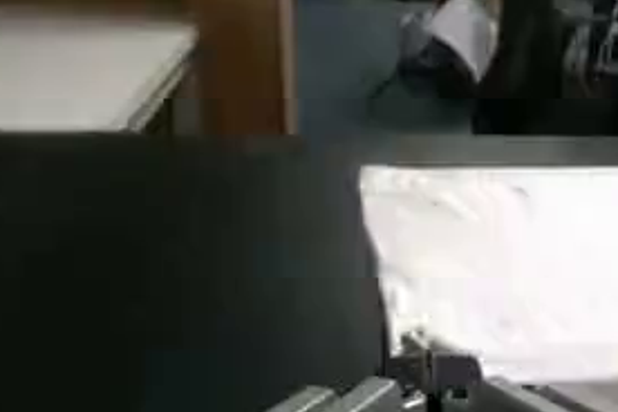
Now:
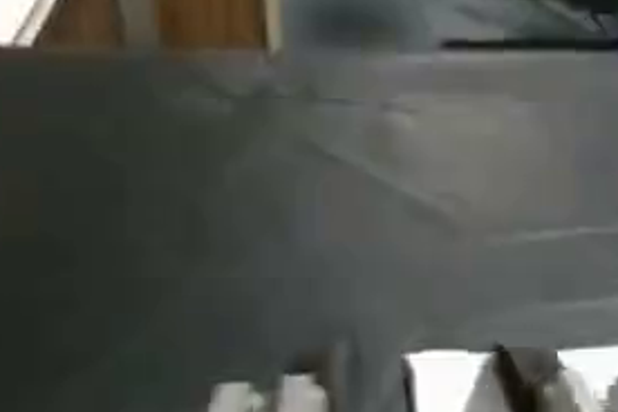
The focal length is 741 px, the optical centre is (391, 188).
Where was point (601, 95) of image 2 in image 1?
[483, 152]
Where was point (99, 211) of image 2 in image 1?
[171, 195]
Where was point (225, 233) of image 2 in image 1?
[241, 204]
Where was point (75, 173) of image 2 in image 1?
[157, 181]
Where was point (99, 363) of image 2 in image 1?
[168, 246]
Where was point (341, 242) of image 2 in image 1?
[307, 207]
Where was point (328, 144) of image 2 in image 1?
[306, 171]
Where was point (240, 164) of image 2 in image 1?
[253, 178]
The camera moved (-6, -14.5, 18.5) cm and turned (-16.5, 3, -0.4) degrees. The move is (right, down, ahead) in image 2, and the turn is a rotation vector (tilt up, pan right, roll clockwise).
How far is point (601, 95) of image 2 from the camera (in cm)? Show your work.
Match in image 1: (483, 152)
Lens distortion: small
Without the rotation = (483, 152) rotated by (16.5, -3, 0.4) degrees = (449, -70)
Shift in y = -70 − 95 = -165 px
Pixels from centre = -70 − 188 = -258 px
Depth = (focal length × move down − pixels from centre × move ahead) ÷ shift = (741 × (-14.5) − (-258) × 18.5) ÷ (-165) = (-10744.5 − (-4773)) ÷ (-165) = -5971.5 ÷ (-165) = 36.2 cm
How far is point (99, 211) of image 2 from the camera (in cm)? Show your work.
Match in image 1: (171, 195)
Lens distortion: small
Without the rotation = (171, 195) rotated by (16.5, -3, 0.4) degrees = (119, -28)
Shift in y = -28 − 211 = -239 px
Pixels from centre = -28 − 188 = -216 px
Depth = (focal length × move down − pixels from centre × move ahead) ÷ shift = (741 × (-14.5) − (-216) × 18.5) ÷ (-239) = (-10744.5 − (-3996)) ÷ (-239) = -6748.5 ÷ (-239) = 28.2 cm
